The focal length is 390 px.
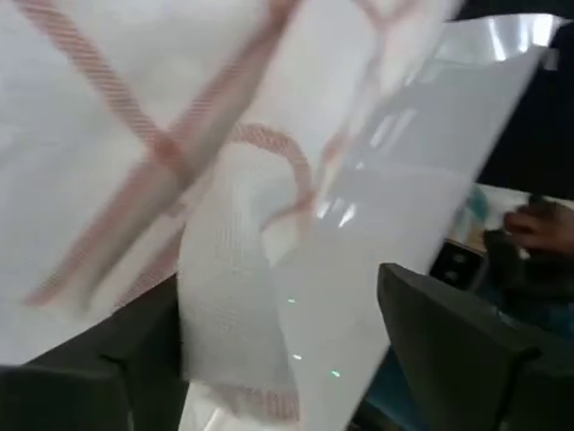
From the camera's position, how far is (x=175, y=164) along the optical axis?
0.423 ft

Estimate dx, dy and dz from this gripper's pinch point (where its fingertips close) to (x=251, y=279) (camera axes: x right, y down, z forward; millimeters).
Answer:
(-9, -5, -20)

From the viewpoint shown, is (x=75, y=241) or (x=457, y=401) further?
(x=75, y=241)

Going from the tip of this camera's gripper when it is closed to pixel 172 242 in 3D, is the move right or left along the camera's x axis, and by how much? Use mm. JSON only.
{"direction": "left", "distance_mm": 42}

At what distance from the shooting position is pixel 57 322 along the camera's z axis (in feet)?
0.382

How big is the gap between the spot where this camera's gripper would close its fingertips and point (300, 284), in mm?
118

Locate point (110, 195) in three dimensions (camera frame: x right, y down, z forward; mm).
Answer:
(-55, -6, 115)

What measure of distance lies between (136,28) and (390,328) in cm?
10.7

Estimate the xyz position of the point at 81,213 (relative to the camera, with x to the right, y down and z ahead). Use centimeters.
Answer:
(-6.1, -0.1, 11.0)

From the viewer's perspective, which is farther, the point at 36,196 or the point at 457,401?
the point at 36,196

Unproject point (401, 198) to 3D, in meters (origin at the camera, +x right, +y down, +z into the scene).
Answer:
(0.083, -0.013, 0.293)

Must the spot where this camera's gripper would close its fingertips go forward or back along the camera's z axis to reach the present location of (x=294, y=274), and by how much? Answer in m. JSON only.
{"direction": "forward", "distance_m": 0.106}

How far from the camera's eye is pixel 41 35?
0.292ft

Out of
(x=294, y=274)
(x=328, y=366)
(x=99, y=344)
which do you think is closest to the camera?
(x=99, y=344)

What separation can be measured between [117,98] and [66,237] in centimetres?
4.4

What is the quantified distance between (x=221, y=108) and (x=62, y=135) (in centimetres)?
5.5

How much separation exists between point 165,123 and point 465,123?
0.299 meters

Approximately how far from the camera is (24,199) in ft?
0.321

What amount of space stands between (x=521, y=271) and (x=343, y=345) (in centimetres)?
20.5

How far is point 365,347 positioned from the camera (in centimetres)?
34.6

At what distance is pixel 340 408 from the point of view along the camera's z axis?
1.157 ft

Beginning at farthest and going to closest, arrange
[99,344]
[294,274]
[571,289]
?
[571,289] > [294,274] > [99,344]

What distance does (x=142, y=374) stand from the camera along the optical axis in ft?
0.209

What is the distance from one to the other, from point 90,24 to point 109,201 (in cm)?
4.9

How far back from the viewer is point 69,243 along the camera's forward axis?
0.110 m

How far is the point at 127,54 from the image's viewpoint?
10.6 centimetres

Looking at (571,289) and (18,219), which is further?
(571,289)
